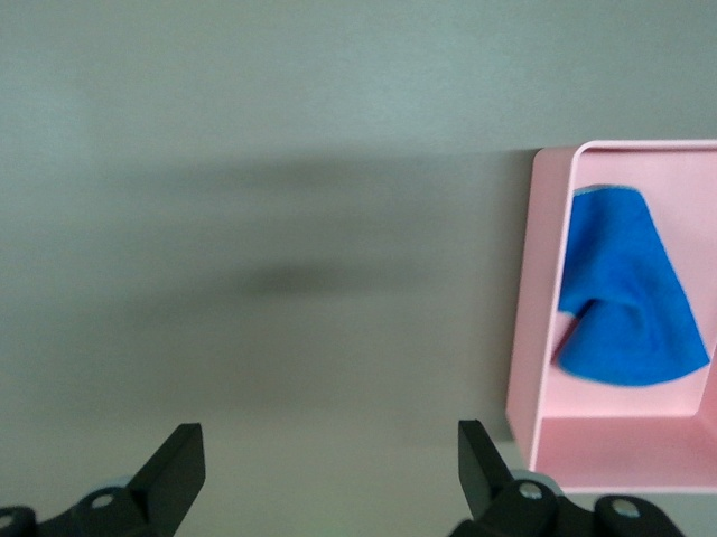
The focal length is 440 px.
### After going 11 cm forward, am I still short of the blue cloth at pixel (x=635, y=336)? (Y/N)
Y.

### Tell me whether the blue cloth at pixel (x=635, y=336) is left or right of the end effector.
Right.

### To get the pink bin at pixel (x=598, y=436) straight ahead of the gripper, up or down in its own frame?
Down.

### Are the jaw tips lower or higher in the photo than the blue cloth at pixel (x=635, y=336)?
Lower.

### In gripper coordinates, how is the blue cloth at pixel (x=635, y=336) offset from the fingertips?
Right by 27.5 cm, down by 3.2 cm and forward by 24.1 cm.

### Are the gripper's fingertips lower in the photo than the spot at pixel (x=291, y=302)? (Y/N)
Y.

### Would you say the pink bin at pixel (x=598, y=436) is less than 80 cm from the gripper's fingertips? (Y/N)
Y.

